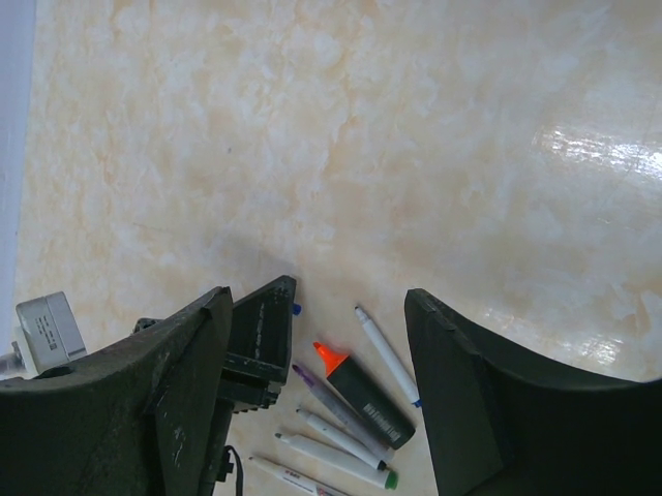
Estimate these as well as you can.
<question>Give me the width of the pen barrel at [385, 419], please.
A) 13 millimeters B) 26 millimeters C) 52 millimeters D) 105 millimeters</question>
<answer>B)</answer>
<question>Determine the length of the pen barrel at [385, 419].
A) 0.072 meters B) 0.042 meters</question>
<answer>A)</answer>
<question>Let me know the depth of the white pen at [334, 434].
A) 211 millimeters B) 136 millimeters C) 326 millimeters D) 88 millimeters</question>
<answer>C)</answer>
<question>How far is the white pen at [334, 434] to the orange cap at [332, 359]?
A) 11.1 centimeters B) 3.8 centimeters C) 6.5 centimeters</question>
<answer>C)</answer>
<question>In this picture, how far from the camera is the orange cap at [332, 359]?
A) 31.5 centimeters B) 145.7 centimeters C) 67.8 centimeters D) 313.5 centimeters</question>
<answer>A)</answer>
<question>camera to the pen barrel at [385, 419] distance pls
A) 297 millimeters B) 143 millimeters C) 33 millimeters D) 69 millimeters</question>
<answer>A)</answer>
